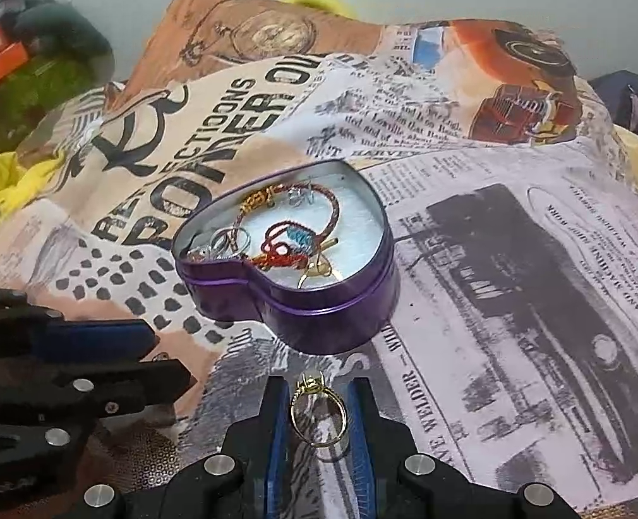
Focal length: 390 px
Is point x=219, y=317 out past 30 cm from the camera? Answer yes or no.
no
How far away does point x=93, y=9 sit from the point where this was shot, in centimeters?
121.3 cm
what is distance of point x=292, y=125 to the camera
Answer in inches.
10.6 in
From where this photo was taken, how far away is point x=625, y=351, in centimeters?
12.5 cm
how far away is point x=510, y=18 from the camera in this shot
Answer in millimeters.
1053 mm
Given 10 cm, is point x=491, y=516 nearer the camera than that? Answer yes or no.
yes
